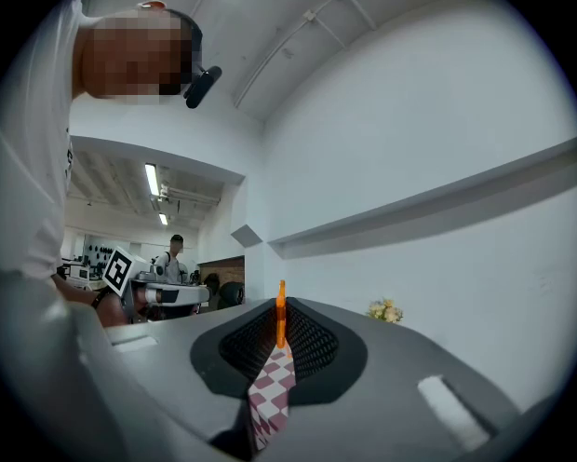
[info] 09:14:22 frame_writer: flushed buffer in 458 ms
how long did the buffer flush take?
it took 458 ms.
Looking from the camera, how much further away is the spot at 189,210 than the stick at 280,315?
The spot at 189,210 is 4.104 metres farther back.
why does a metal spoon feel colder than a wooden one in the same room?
metal conducts heat away from your hand faster than wood does.
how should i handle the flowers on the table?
gently, so the petals don't get crushed
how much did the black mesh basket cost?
can't tell from the photo
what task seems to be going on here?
someone seems to be using a gripper at a table
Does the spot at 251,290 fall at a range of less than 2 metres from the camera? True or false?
true
